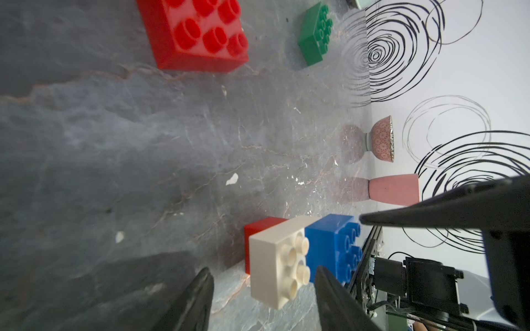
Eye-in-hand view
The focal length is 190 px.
- wrist-cam TCP alignment to the blue brick seen at x=332, y=233: 4.1cm to the right / 0.7cm up
- distance, fingertips to the cream plastic brick seen at x=278, y=246: 1.5cm
- axial distance tip to the blue brick seen at x=332, y=233: 1.8cm
